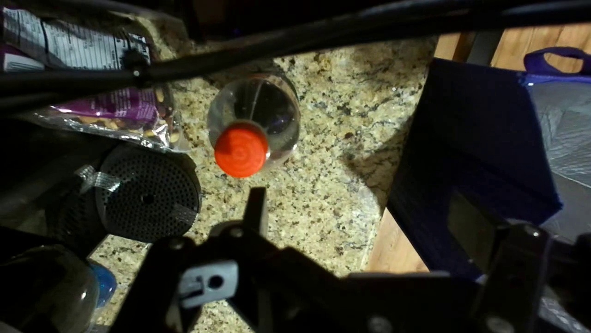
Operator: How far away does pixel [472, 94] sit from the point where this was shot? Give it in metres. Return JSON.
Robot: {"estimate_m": 0.365}
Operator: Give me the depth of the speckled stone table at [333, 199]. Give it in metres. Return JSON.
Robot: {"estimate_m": 0.445}
